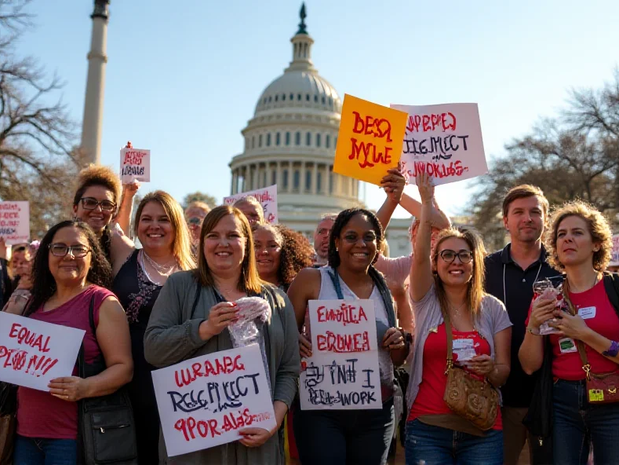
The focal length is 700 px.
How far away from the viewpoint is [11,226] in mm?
11820

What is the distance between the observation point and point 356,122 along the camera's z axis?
16.7ft

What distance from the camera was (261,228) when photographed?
5.14m

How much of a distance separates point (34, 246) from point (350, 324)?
15.7ft

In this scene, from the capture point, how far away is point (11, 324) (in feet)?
11.9

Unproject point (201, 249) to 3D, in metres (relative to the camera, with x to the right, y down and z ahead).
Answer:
(-0.56, 0.09, 3.63)

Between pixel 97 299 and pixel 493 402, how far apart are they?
7.28 feet

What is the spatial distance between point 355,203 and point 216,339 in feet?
245

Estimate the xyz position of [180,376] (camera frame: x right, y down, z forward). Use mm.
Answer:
(-623, 697, 3401)

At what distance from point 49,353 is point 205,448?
935 millimetres

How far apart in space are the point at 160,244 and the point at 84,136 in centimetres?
2888

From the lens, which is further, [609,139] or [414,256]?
[609,139]

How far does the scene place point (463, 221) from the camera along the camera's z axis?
126 feet

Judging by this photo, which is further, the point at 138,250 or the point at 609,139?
the point at 609,139

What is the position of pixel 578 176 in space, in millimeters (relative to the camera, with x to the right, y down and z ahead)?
(11187, -2332, 29237)

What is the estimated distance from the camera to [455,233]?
4.21 metres

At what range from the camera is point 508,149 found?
31.9 metres

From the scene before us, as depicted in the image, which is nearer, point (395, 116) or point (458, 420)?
point (458, 420)

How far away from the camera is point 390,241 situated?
6445cm

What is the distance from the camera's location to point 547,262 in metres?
4.77

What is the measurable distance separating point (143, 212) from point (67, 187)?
23.7 meters

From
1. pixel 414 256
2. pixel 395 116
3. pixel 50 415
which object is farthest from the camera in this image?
pixel 395 116

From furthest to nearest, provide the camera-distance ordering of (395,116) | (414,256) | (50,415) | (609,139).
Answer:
1. (609,139)
2. (395,116)
3. (414,256)
4. (50,415)
